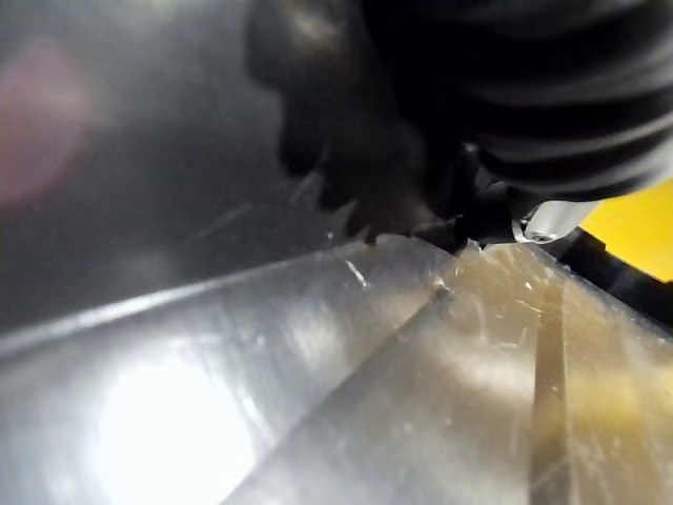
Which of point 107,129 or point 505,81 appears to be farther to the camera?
point 505,81

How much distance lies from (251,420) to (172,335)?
0.03 m

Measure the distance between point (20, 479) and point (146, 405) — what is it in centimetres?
1.9

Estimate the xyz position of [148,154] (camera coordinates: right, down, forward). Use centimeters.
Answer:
(-3.9, -2.3, 6.6)

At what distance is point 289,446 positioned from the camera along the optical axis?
2.92 inches

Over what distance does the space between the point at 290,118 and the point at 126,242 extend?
50mm

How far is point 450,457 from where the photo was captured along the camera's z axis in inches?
3.81

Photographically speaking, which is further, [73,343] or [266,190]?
[266,190]

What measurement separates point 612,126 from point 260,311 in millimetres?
106

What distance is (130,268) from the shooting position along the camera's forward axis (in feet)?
0.22

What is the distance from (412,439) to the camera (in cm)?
9.3

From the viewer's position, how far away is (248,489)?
0.07m

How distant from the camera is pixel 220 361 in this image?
0.07 meters

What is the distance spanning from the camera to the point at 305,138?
0.09m

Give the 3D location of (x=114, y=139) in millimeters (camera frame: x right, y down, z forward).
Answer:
(-42, -24, 61)

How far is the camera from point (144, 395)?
6.4 centimetres

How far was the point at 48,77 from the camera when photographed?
5.2 centimetres

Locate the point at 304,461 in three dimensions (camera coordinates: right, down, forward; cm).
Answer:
(-0.9, 4.3, 7.4)

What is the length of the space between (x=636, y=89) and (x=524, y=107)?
2.5 cm
